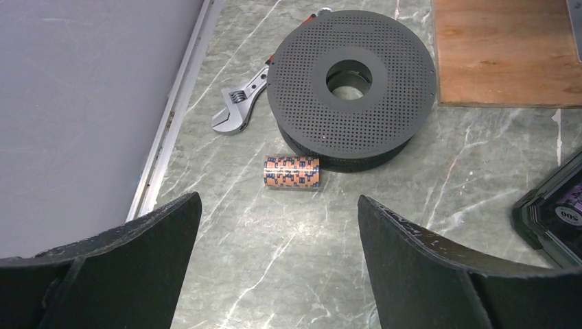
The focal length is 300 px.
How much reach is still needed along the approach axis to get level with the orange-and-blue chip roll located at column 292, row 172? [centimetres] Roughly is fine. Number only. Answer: 14
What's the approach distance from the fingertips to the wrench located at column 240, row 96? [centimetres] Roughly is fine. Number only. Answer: 26
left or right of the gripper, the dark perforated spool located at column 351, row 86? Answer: right
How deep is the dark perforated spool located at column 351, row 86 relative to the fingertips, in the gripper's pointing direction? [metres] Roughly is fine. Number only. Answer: 0.27
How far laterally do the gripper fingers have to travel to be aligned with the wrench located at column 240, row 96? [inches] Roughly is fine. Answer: left: 3
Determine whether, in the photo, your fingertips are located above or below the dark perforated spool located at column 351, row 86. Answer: below
